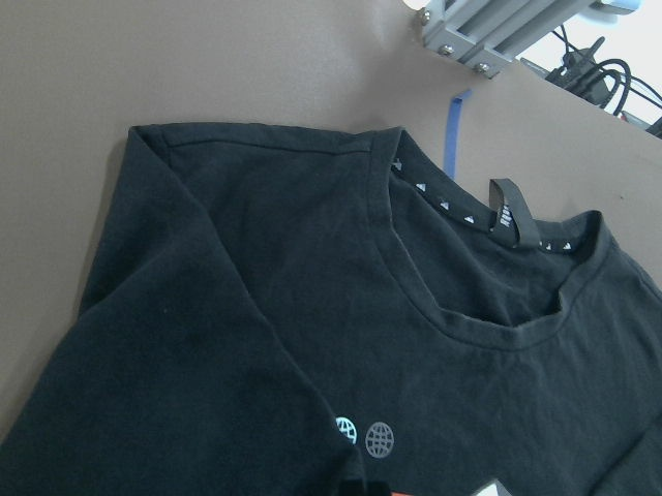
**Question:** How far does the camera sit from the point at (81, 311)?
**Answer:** About 20.8 centimeters.

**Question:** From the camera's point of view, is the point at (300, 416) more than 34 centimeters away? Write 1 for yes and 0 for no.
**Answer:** 0

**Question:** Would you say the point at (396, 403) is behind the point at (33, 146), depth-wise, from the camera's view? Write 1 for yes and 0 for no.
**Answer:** 1

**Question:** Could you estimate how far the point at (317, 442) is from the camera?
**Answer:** About 22.7 centimeters.

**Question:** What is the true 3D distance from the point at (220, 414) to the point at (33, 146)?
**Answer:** About 14.8 centimeters.

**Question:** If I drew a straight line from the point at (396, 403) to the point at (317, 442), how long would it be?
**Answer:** About 5.9 centimeters.

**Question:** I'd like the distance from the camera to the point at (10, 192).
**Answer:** About 20.7 centimeters.

